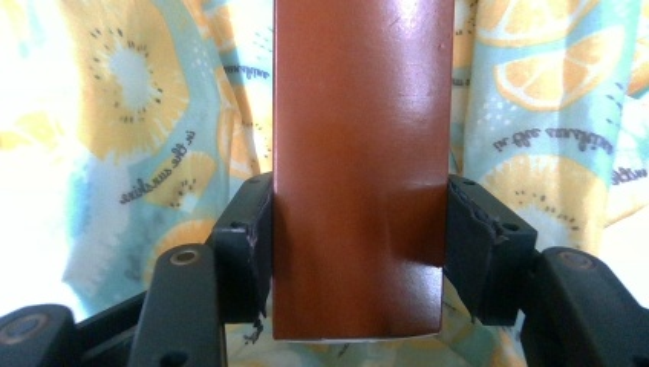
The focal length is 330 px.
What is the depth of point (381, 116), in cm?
8.2
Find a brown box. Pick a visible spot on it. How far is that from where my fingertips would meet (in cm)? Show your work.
Where the fingertips would meet: pixel (350, 202), depth ≈ 11.2 cm
Brown box: pixel (360, 153), depth ≈ 8.2 cm
Forward = object depth − fingertip depth = 8.2 − 11.2 = -3.0 cm
Right of the fingertips ≈ 0.0 cm
Down from the fingertips ≈ -1.4 cm
Straight-line distance = √(forward² + right² + down²) = √((-3.0)² + 0.0² + (-1.4)²) = 3.3 cm
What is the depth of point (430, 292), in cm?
8.2
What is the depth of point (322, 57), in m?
0.081
